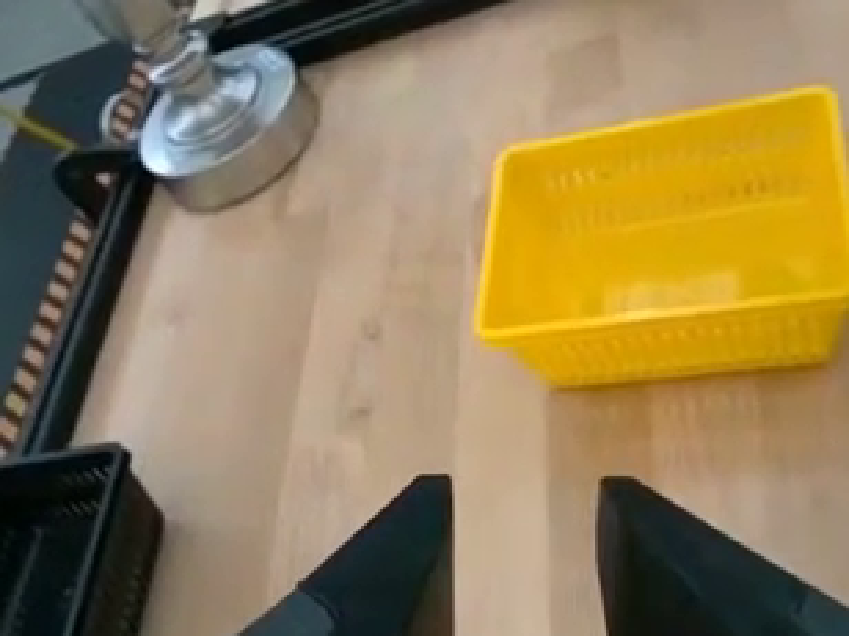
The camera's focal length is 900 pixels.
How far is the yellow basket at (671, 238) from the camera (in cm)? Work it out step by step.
Physical size ≈ 11.8 cm
Opposite edges: (643, 121), (681, 374)
Apparent size = √((681 - 643)² + (374 - 121)²) = 256 px
Distance from the camera = focal length × physical size / apparent size = 900 × 11.8 / 256 = 41.5 cm
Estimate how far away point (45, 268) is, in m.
2.235
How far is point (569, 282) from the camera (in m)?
0.445
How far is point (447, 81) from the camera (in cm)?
58.9
